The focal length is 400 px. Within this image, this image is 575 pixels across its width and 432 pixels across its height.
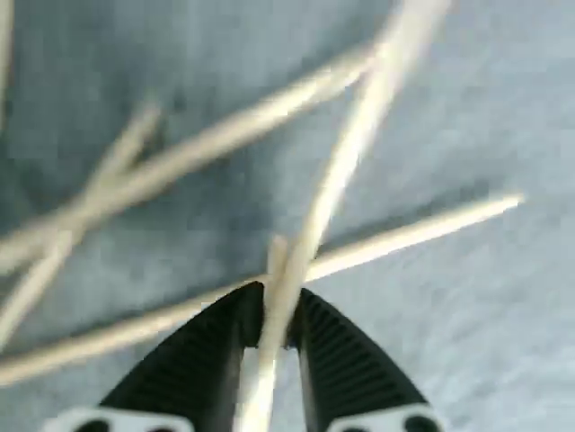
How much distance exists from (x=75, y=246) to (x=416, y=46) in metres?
0.12

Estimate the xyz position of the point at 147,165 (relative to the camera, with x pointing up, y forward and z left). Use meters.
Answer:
(0.016, 0.124, 0.046)

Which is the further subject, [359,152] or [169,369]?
[359,152]

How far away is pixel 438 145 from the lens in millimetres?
121

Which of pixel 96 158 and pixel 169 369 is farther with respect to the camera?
pixel 96 158

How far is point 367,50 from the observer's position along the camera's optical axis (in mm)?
112

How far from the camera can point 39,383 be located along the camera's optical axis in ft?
0.50

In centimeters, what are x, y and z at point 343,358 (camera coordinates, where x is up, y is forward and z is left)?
(-3.3, 9.5, -1.1)

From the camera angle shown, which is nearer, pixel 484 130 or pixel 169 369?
pixel 169 369

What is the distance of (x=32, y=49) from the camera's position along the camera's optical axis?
0.11m

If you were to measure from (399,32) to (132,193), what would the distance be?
0.09m

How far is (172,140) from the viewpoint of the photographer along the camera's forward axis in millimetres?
121

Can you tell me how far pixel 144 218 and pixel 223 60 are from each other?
0.180 feet

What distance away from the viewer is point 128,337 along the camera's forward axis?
0.14 meters

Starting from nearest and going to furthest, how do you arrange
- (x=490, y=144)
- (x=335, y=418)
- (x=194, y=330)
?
(x=335, y=418)
(x=194, y=330)
(x=490, y=144)

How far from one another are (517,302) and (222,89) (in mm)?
118

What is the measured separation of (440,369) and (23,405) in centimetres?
15.9

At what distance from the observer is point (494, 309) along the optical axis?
139mm

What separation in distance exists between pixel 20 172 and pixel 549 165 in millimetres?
162

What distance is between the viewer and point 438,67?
4.45 inches

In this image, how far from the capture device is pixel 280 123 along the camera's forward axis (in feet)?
0.39

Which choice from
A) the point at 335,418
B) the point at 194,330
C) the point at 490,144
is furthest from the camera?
the point at 490,144

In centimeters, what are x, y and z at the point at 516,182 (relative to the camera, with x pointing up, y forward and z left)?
(1.0, 12.5, -6.7)
